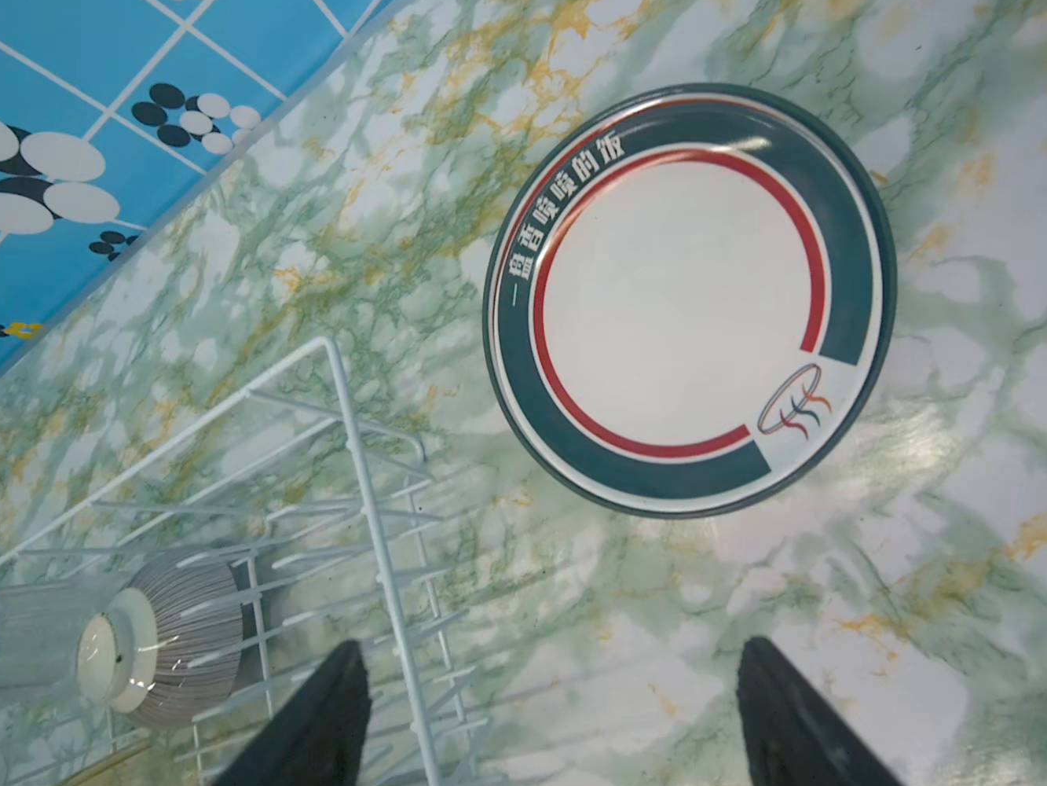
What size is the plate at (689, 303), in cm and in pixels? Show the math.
Real size ≈ 19.4 cm
Edge pixels: (689, 85), (689, 516)
Size in pixels = 516 - 85 = 431 px
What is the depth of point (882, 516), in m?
0.231
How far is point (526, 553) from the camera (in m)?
0.303
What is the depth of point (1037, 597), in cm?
20.6
